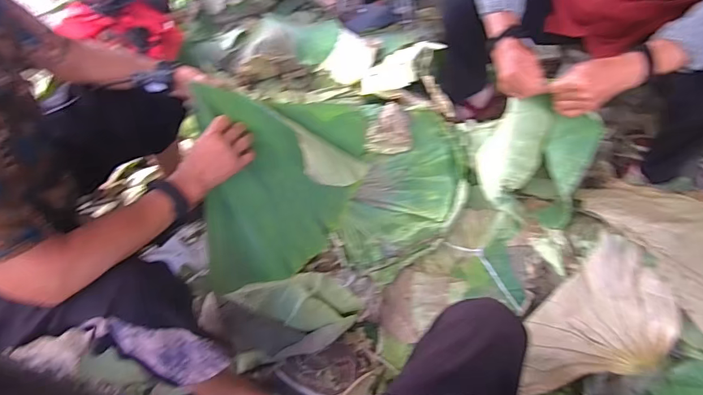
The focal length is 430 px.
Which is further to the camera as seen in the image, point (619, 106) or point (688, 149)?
point (619, 106)

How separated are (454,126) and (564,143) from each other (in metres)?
0.336

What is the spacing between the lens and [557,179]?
2.792ft

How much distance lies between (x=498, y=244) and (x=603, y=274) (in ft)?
0.737

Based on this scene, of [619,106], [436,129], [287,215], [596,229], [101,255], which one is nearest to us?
[101,255]

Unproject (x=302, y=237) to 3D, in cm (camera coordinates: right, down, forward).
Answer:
(-8.9, 7.2, 77.5)

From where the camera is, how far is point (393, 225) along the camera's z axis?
39.47 inches

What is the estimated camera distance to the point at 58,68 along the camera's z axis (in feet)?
2.332

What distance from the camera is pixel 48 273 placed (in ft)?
1.589

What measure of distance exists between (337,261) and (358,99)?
1.706 feet

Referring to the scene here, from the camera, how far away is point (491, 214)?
1.019m

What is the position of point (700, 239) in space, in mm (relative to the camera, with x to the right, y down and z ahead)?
(618, 75, 769)

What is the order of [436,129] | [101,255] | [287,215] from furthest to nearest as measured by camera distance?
1. [436,129]
2. [287,215]
3. [101,255]

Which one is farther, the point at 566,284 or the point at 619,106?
the point at 619,106

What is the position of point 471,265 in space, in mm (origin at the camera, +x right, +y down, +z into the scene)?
(265, 150, 951)

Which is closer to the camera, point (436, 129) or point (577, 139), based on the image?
point (577, 139)

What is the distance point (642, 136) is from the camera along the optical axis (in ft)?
3.897

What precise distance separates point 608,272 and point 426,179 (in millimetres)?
425

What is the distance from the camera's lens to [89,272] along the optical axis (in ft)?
1.701

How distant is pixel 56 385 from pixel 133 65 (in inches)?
23.70

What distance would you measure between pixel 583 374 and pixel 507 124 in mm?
493

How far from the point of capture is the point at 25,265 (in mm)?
463

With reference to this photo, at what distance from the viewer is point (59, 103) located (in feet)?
2.499
